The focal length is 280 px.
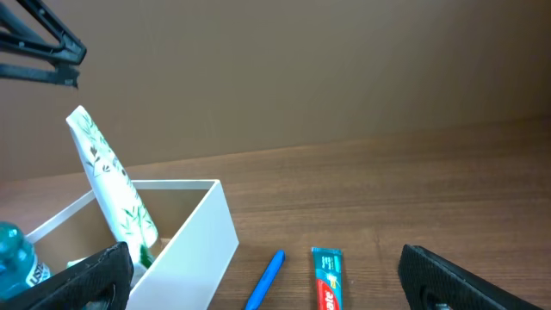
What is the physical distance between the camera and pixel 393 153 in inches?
20.83

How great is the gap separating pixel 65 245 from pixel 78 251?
2.1 cm

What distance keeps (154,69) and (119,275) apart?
0.58 metres

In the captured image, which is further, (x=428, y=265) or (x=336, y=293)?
(x=336, y=293)

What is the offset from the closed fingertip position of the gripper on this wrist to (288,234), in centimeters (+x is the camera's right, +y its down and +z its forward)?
(2.2, 7.5, 28.5)

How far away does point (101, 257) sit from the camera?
78 mm

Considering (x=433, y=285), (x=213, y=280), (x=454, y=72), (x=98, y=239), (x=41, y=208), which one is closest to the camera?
(x=433, y=285)

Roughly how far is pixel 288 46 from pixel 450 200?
38.0 centimetres

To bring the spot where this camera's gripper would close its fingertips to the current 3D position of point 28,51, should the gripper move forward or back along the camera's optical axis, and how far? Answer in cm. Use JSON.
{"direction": "forward", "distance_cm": 8.7}

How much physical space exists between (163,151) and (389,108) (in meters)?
0.53

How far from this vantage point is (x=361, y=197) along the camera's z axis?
0.42 m

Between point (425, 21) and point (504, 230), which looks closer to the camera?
point (504, 230)

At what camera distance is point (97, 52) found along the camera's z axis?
58.3 centimetres

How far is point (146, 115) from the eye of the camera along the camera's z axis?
640 millimetres

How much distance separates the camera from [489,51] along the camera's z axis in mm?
512

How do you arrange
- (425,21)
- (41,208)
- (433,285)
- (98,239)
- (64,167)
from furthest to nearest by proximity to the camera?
(64,167), (41,208), (425,21), (98,239), (433,285)

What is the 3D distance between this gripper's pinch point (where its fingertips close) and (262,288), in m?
0.22

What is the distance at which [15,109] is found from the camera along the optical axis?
667mm

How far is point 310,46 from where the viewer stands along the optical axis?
1.758ft

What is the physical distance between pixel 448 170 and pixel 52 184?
870 millimetres

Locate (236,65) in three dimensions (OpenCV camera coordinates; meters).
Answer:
(-0.074, -0.179, 0.567)

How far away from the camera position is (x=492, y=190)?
38.6 centimetres

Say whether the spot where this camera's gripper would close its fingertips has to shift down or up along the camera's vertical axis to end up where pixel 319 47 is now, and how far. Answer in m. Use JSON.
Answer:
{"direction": "up", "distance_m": 0.239}

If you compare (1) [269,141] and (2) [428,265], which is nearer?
(2) [428,265]

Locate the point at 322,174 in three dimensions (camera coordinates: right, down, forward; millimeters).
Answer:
(89, 37, 505)

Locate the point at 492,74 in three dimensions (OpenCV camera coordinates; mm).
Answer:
(420, -152, 529)

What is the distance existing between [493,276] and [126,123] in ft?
2.32
